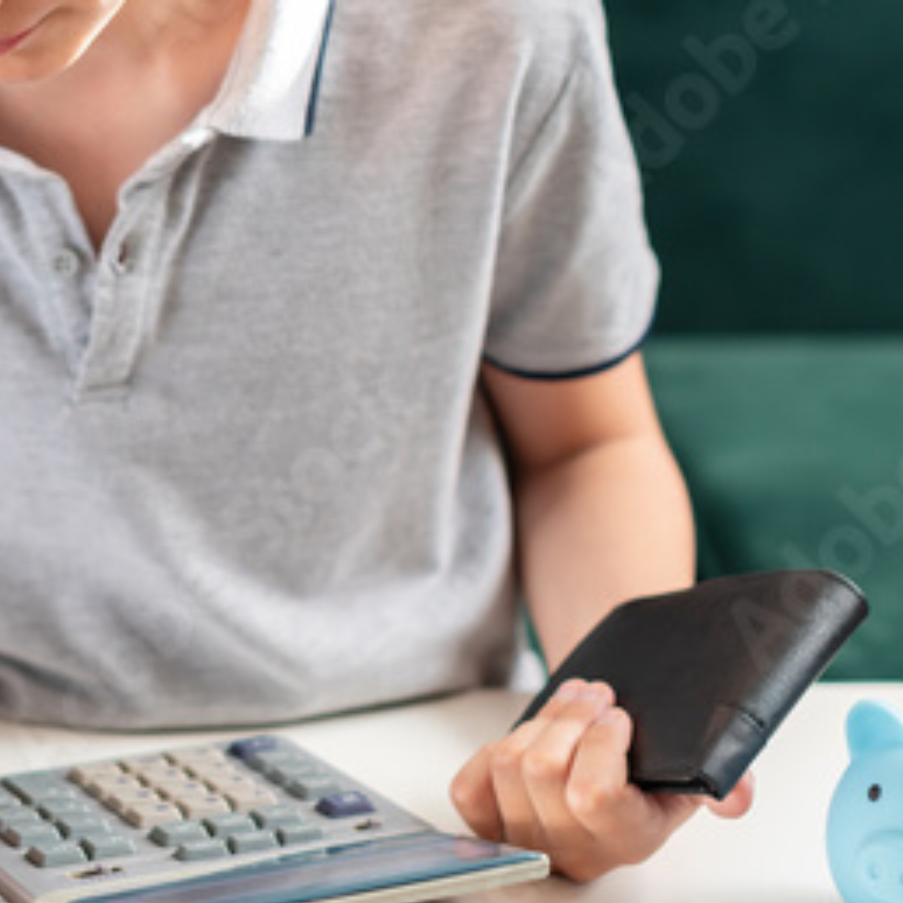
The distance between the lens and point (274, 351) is 121.2 centimeters.
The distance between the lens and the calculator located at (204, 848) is 98.8 centimeters.
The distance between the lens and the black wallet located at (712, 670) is 99.5 centimeters.
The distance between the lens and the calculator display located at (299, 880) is 96.7 centimeters.
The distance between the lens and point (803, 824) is 107.0 centimeters.
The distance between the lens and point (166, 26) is 119.8 centimeters.
